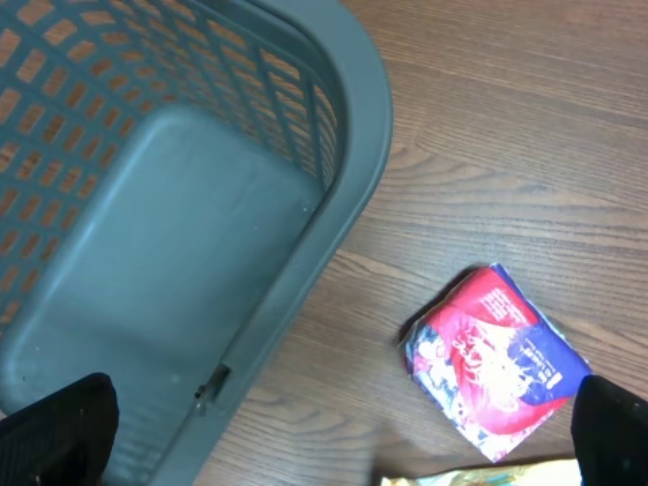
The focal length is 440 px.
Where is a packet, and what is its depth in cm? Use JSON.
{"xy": [496, 366], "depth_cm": 37.6}
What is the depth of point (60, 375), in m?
0.451
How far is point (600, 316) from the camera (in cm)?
43.1
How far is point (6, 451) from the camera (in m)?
0.063
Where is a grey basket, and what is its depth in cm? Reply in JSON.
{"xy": [149, 135], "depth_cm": 45.7}
